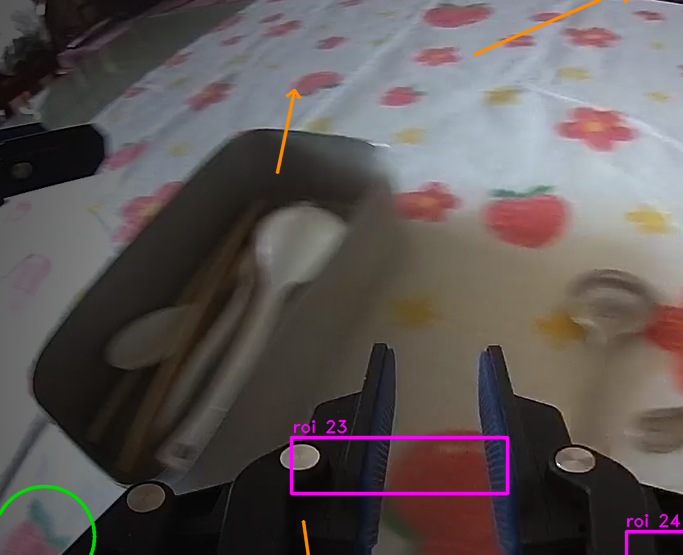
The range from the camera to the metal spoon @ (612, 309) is 8.7 inches.
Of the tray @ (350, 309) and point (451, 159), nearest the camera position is the tray @ (350, 309).
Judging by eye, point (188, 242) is 11.9 inches from the camera.
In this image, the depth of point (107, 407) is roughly 10.1 inches.
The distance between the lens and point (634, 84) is 13.4 inches.
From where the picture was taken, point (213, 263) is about 12.2 inches away.
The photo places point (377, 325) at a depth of 10.0 inches.
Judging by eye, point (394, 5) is 22.4 inches from the camera.
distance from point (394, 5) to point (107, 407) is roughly 21.7 inches
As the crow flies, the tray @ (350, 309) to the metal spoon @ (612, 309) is 5.1 inches.
